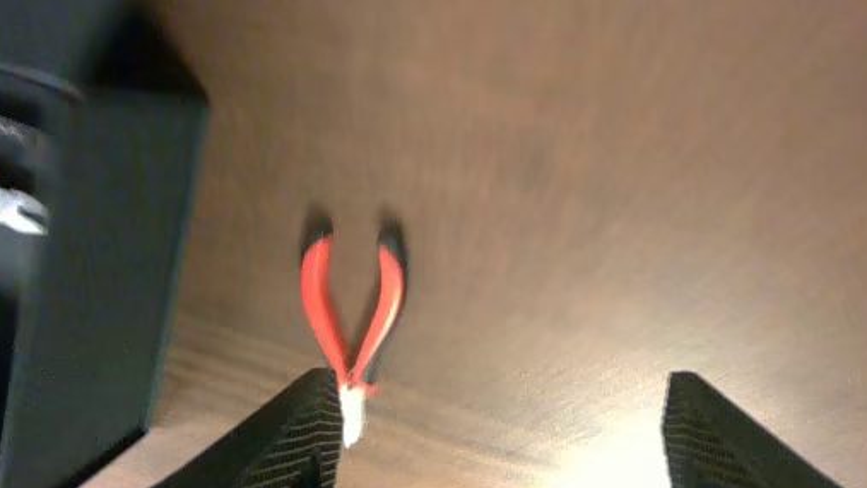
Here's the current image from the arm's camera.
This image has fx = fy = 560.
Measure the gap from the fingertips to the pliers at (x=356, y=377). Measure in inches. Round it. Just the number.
8

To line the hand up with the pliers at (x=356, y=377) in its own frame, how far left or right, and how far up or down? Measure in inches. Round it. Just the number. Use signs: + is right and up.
[-3, -5]

